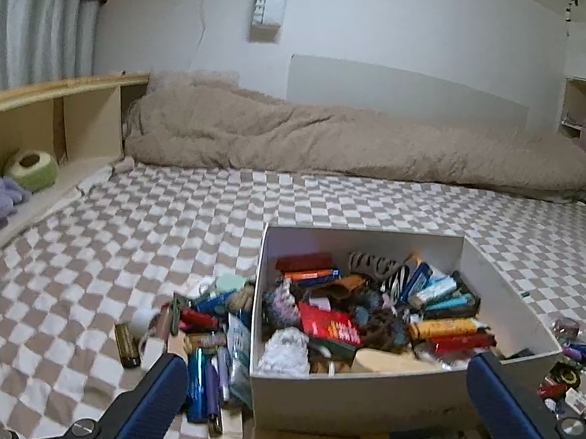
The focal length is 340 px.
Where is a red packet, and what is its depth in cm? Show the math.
Pixel: (320, 323)
Edges: (300, 317), (358, 331)
Size in the image = sqrt((358 - 300)^2 + (331 - 317)^2) = 60 px
Physical size ≈ 6.4 cm
Distance = focal length * physical size / size in the image = 340 * 6.4 / 60 = 36.3 cm
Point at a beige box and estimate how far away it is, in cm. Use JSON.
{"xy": [344, 404], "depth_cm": 25.4}
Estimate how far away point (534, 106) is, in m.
1.311
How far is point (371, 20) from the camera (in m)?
1.094
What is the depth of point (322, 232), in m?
0.462
